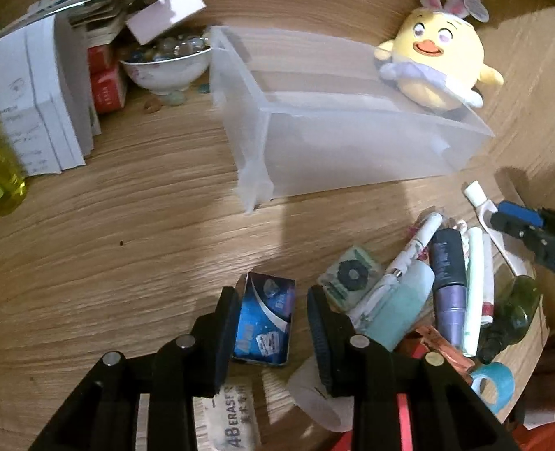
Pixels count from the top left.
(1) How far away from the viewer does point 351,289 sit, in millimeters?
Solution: About 133 mm.
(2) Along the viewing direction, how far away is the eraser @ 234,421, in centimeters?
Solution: About 8.8 cm.
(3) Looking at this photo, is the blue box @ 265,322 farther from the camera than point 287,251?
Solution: No.
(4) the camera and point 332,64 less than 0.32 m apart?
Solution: Yes.
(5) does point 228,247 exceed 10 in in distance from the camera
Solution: No.
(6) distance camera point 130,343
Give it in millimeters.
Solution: About 107 mm.
